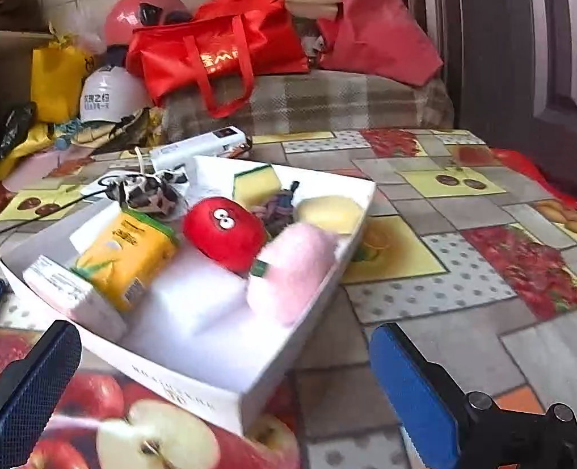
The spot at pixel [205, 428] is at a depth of 16.3 centimeters.
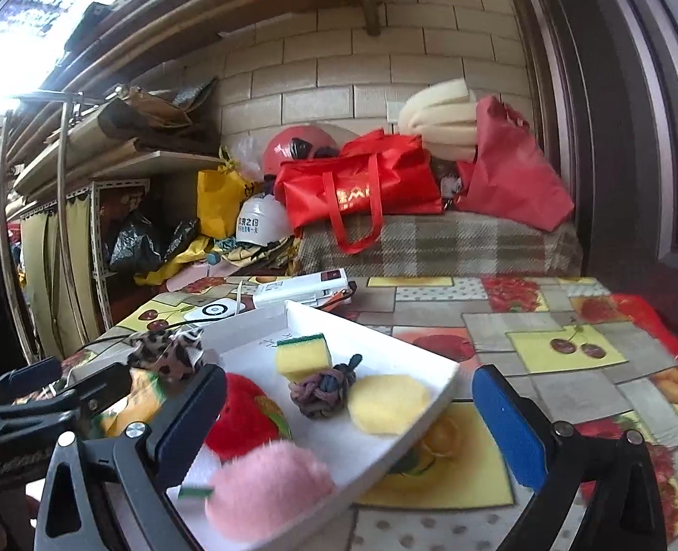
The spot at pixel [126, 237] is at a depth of 81.5 centimeters.
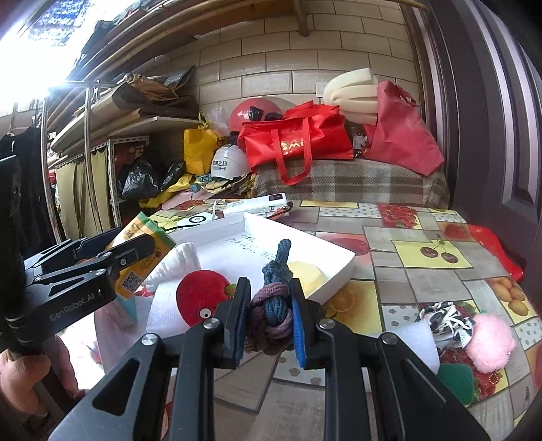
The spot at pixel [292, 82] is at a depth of 86.8 centimeters.
